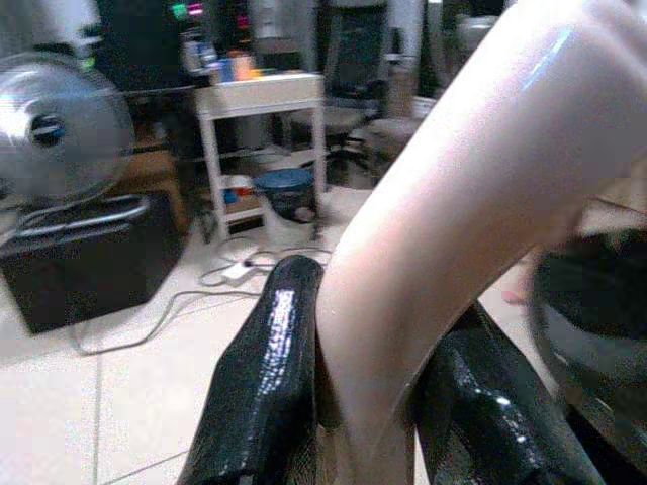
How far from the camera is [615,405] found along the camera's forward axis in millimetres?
540

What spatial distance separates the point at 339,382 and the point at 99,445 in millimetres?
1073

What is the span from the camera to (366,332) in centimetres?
6.3

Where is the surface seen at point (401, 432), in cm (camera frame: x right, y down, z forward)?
(1.3, 3.3, 7.0)

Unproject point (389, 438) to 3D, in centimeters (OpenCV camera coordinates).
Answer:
(1.1, 3.4, 6.9)

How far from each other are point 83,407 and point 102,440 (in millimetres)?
125

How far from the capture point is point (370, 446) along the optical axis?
68mm

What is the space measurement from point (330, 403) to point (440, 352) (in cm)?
2.1

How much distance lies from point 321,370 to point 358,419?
10 millimetres

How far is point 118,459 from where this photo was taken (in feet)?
2.885

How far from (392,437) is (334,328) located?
2.1 cm

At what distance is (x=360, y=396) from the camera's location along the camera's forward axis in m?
0.066

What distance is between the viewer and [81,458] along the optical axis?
34.83 inches

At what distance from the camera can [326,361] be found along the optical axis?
67 millimetres

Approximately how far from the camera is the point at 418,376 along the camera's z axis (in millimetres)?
64

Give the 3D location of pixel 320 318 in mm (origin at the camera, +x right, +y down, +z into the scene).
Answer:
(0, 14, 70)

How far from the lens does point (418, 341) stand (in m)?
0.060
